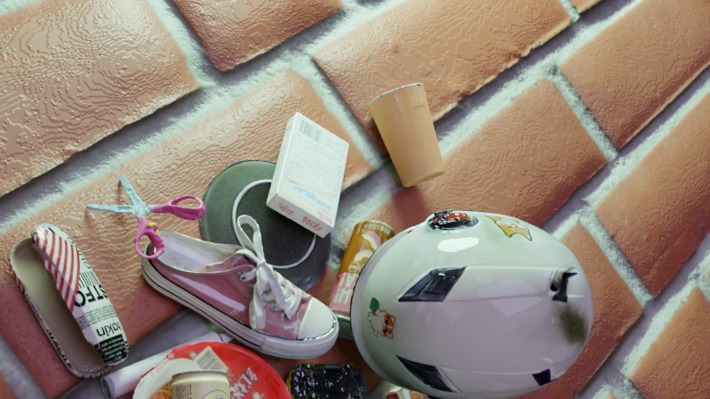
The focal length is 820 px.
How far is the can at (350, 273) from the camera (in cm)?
100.8
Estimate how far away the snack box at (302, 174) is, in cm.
101.7
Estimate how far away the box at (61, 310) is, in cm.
84.6
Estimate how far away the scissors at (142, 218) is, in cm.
89.9
